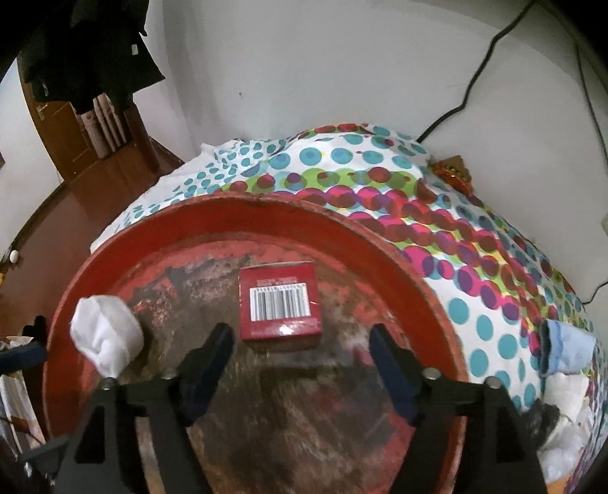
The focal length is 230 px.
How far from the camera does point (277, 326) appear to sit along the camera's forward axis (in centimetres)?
11.9

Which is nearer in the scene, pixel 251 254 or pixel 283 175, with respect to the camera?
pixel 251 254

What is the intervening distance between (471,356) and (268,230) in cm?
20.8

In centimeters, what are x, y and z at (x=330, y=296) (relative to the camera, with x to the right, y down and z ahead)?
(2.3, 2.6, 17.6)

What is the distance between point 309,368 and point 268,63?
0.521 metres

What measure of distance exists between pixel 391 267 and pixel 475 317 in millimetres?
105

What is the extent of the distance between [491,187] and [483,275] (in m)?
0.146

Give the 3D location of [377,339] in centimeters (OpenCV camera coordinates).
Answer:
(3.7, 3.7, 10.3)

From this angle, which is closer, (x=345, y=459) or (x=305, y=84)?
(x=345, y=459)

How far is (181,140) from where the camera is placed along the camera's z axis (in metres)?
0.973

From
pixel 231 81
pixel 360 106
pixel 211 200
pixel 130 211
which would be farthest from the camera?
pixel 231 81

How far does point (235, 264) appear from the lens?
191 millimetres

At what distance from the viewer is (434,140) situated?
0.833 feet

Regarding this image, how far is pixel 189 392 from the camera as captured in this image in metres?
0.065

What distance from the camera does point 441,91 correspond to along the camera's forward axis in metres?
0.195

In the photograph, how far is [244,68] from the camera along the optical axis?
0.389 m

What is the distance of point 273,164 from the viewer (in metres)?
0.248

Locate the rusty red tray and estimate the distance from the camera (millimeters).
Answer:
[380, 243], 156 millimeters
